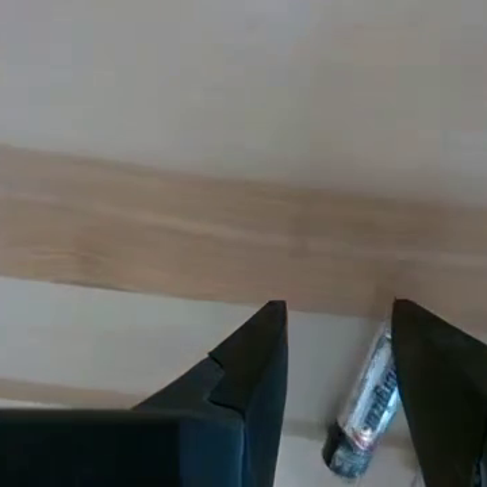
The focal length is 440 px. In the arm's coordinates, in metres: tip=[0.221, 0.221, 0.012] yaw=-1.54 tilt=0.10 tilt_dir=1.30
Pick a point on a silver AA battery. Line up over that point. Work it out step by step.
Silver AA battery: at (359, 428)
Going straight down, the gripper lands at: (334, 283)
Error right in the picture: about 0.009 m
Error up in the picture: about -0.044 m
Picture right, in the arm's axes = (cos(yaw), sin(yaw)) = (cos(-1.54), sin(-1.54)) = (0.031, -1.000)
Picture up, in the arm's axes = (-sin(yaw), cos(yaw)) = (1.000, 0.031)
Move = error right * picture right + error up * picture up = 0.009 * (0.031, -1.000) + (-0.044) * (1.000, 0.031) = (-0.044, -0.010) m
New position = tip + move = (0.221, 0.221) + (-0.044, -0.010) = (0.177, 0.211) m
Length of the move = sqrt((-0.044)^2 + (-0.010)^2) = 0.045 m
Lined up already (within 0.02 m)? 0.045 >= 0.02, so no
